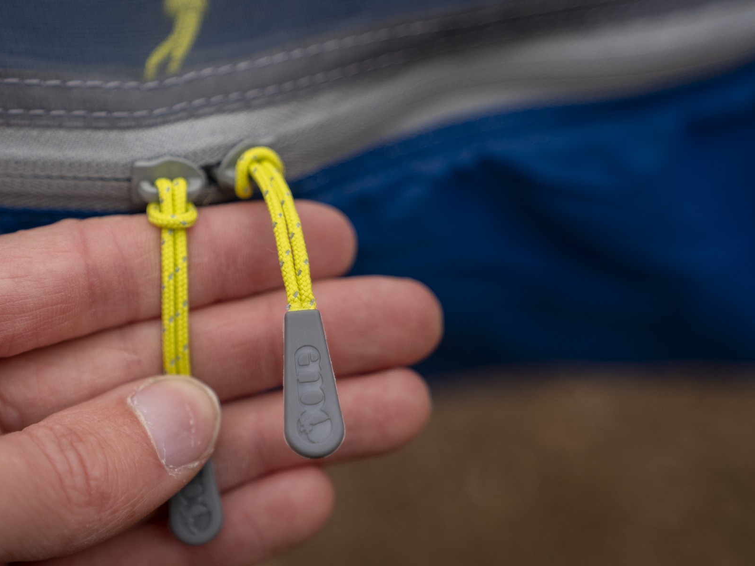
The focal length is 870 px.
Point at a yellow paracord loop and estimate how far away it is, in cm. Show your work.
Position in the image: (173, 269)
Endpoints: (171, 179), (176, 372)
Size in the image = sqrt((176 - 171)**2 + (372 - 179)**2) = 193 px
True size ~ 3.9 cm
Depth = focal length * true size / size in the image = 870 * 3.9 / 193 = 17.6 cm
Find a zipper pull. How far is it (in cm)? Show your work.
Position in the image: (177, 357)
Endpoints: (162, 160), (199, 543)
Size in the image = sqrt((199 - 162)**2 + (543 - 160)**2) = 385 px
True size ~ 7.9 cm
Depth = focal length * true size / size in the image = 870 * 7.9 / 385 = 17.9 cm
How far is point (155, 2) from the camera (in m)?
0.169
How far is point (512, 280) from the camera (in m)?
0.225
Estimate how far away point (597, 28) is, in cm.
20.3
